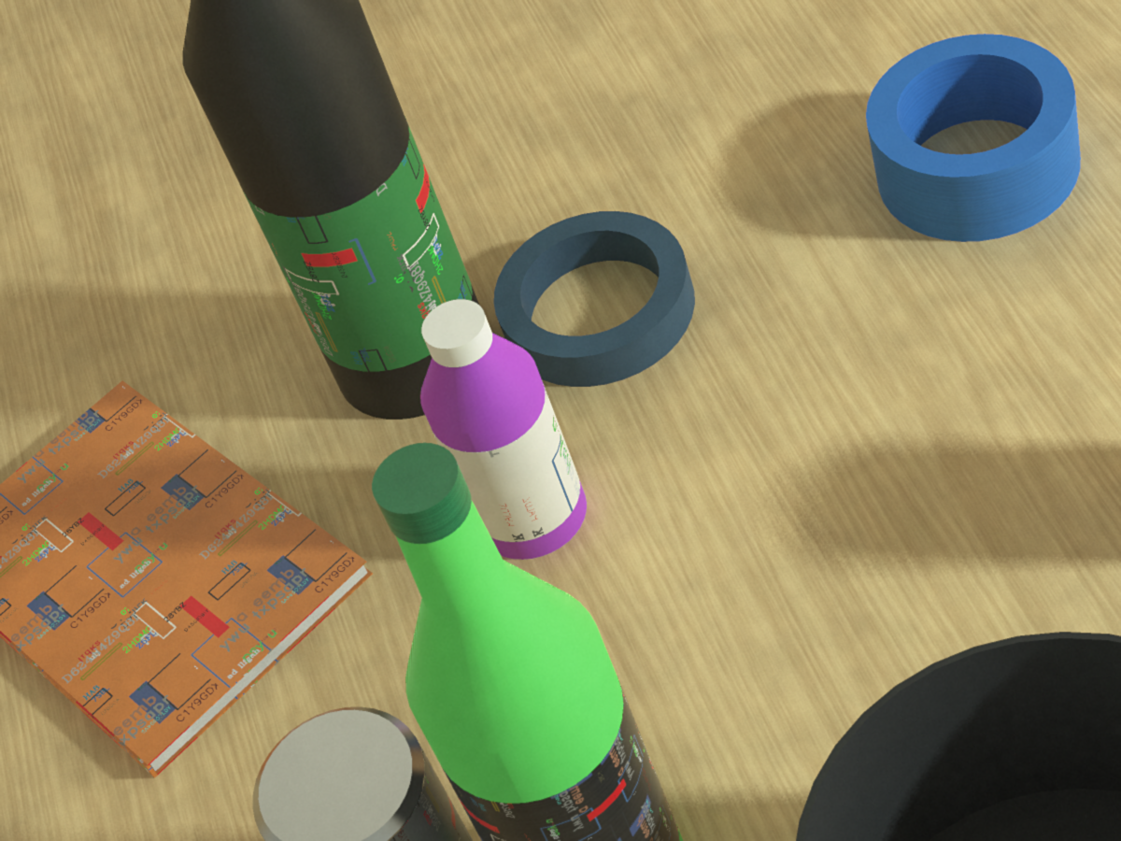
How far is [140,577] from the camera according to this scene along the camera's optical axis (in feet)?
3.67

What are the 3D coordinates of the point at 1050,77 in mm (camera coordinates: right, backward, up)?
(257, -1138, 180)

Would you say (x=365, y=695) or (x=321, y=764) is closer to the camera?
(x=321, y=764)

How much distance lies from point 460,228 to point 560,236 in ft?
0.27

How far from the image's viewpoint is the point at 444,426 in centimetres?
101.0

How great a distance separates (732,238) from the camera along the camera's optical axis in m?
1.19

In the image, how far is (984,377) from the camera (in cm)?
108.3

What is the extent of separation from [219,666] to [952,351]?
0.40 m

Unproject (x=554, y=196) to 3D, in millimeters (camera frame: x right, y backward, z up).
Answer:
(-3, -1242, 128)

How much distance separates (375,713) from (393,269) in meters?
0.26

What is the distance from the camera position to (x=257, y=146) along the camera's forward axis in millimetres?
1013

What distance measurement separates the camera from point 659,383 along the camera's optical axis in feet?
3.71

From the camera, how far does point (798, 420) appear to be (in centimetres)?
109.5

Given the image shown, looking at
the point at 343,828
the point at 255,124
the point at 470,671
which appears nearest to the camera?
the point at 470,671

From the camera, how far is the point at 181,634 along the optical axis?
1087mm

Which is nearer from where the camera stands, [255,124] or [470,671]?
[470,671]

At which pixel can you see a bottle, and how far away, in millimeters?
[500,433], 1007 millimeters

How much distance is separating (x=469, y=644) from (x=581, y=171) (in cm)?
53.4
